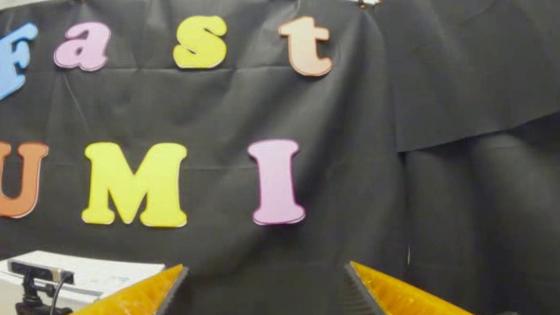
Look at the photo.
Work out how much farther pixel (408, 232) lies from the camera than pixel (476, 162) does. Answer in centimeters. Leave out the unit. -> 27.0
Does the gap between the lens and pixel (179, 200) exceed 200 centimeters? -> no
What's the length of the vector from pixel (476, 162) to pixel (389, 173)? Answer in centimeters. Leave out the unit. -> 35.0
